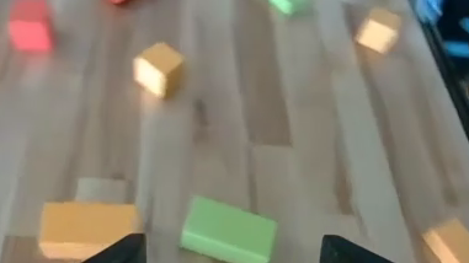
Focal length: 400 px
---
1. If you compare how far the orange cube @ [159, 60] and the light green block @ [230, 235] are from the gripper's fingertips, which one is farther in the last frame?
the orange cube
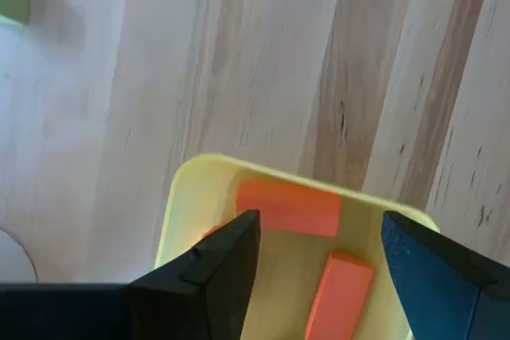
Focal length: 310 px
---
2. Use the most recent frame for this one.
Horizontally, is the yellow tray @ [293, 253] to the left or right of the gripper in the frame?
left
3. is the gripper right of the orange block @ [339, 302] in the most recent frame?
no
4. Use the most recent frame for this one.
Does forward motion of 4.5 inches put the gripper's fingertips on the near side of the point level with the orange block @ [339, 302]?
no
